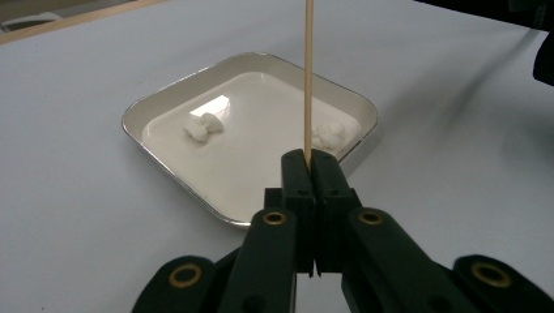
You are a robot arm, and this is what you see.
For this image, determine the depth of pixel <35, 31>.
38.4 cm

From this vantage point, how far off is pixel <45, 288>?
13.9 cm

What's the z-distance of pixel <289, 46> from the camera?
32.9 cm

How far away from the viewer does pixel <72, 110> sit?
23.6 cm

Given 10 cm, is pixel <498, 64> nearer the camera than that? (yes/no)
no

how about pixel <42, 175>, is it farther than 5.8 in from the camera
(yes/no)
yes

